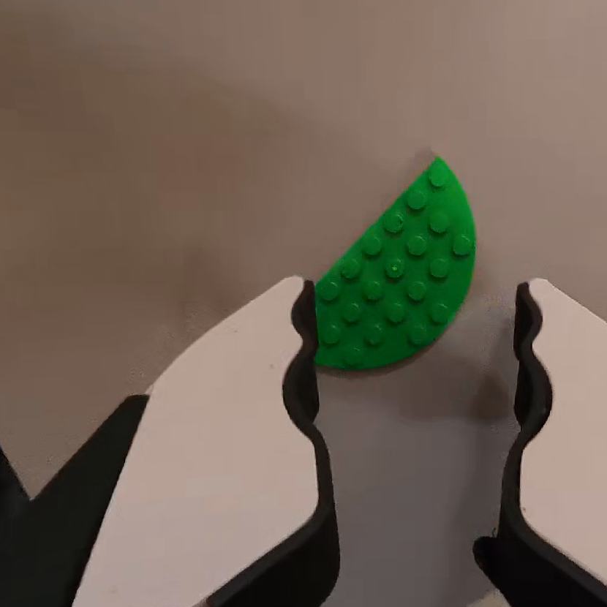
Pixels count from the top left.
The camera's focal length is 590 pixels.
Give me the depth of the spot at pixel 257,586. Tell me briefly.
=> Approximately 6.7 centimeters.
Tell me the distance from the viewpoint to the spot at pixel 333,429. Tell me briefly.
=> I'd estimate 16.1 centimeters.
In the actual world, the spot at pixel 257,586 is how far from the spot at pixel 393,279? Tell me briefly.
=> That's roughly 9.6 centimeters.
